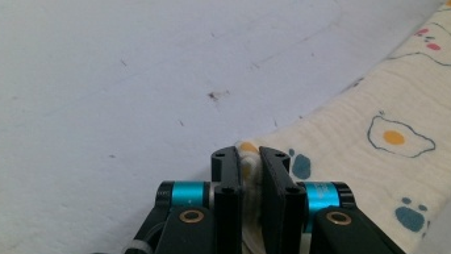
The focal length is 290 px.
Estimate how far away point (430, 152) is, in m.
0.163
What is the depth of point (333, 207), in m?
0.075
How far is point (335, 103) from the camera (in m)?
0.174
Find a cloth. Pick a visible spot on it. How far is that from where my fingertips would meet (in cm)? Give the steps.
Where the fingertips would meet: pixel (244, 176), depth ≈ 11.4 cm
Cloth: pixel (396, 140), depth ≈ 16.5 cm
Ahead = object depth − fingertip depth = 16.5 − 11.4 = 5.1 cm
Right of the fingertips ≈ 9.3 cm
Down from the fingertips ≈ -1.8 cm
Total distance = √(ahead² + right² + down²) = √(5.1² + 9.3² + (-1.8)²) = 10.8 cm
